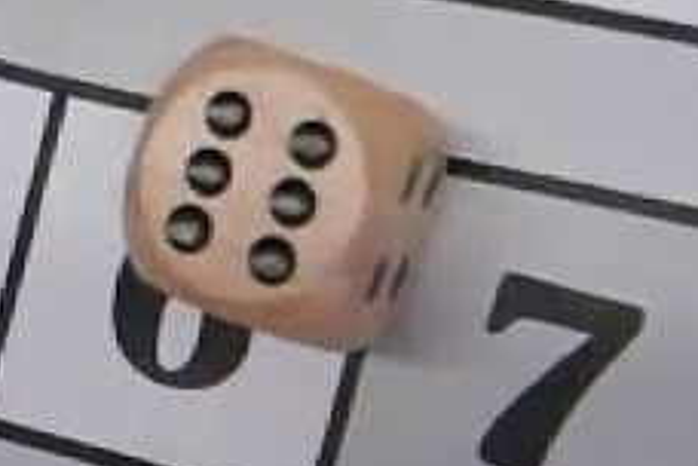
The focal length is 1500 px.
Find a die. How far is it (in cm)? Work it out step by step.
Pixel: (286, 176)
Edges: (136, 146), (423, 242)
Size in the image = sqrt((423 - 136)**2 + (242 - 146)**2) = 303 px
Actual size ~ 3.5 cm
Depth = focal length * actual size / size in the image = 1500 * 3.5 / 303 = 17.3 cm
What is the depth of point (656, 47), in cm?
17.9
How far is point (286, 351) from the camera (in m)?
0.189
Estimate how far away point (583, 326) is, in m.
0.180
